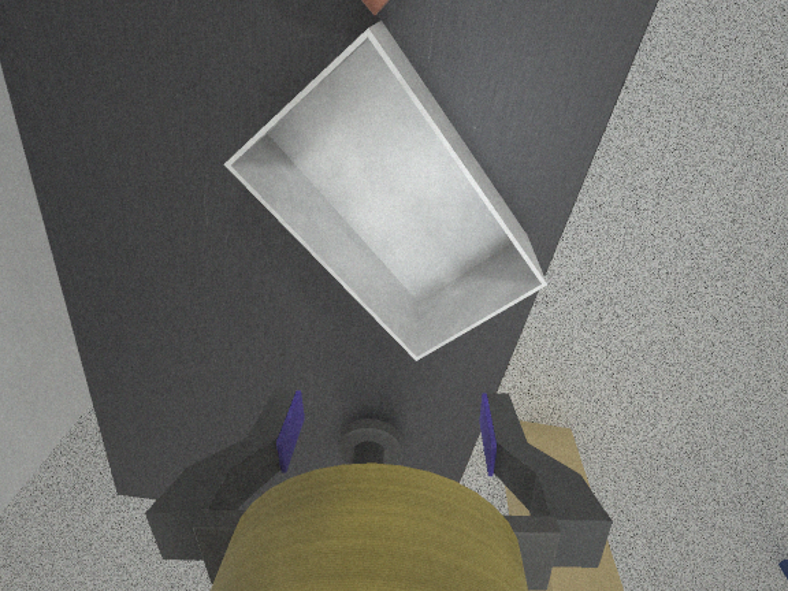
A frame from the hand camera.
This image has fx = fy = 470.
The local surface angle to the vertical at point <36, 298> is 0°.
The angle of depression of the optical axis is 58°.
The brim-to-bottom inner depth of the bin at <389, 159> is 9.9 cm.
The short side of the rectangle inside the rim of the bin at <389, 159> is 13.6 cm.
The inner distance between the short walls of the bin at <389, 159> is 23.1 cm.
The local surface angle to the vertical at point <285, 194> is 0°.
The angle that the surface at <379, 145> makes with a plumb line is 90°.
